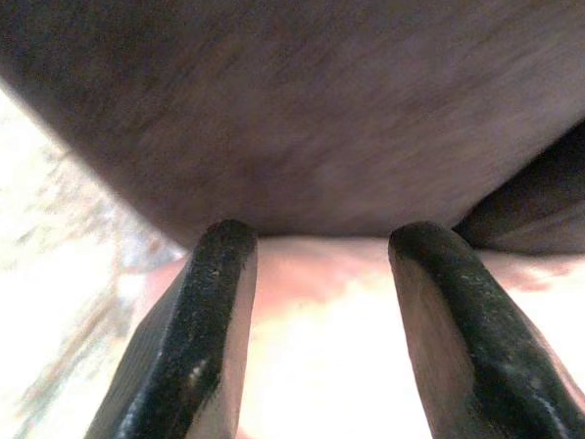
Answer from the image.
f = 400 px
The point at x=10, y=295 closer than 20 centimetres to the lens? no
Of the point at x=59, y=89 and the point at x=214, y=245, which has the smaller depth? point at x=214, y=245
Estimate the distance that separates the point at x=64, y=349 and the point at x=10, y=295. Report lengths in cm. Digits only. 9
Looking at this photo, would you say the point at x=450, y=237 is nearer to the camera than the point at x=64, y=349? yes
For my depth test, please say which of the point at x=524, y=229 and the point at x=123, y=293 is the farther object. point at x=123, y=293
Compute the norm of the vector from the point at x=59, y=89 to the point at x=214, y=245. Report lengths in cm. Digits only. 6
